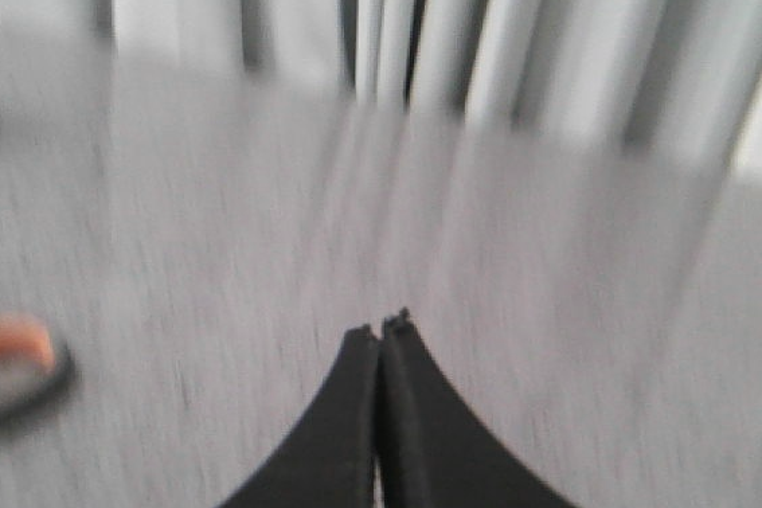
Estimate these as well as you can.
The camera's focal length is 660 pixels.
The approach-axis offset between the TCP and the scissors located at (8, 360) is 10.9 cm.
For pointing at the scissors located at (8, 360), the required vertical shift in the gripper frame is down.
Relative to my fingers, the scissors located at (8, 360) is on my left.
